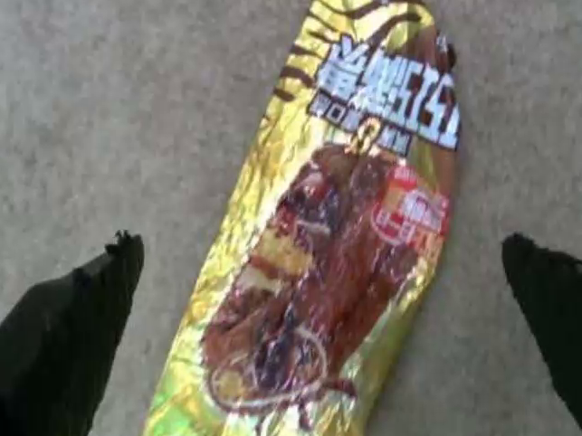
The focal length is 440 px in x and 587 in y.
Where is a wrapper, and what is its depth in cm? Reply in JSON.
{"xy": [325, 288], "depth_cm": 14.9}
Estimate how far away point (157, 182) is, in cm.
19.3
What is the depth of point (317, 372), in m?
0.150
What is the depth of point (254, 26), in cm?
17.7
